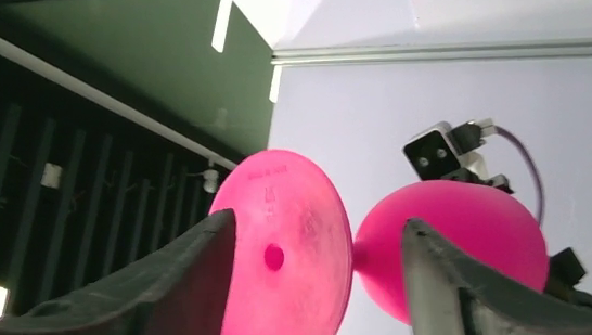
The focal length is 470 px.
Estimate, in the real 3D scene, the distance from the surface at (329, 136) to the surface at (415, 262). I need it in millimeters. Approximately 901 millimeters
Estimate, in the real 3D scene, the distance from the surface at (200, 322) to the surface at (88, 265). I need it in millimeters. Approximately 2008 millimeters
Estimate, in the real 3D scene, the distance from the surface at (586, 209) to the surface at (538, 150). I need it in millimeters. Approximately 136 millimeters
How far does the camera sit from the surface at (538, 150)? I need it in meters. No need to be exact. Approximately 0.86 meters
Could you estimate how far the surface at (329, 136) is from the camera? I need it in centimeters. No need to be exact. Approximately 102 centimeters
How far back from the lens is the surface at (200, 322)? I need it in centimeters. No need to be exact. Approximately 11 centimeters
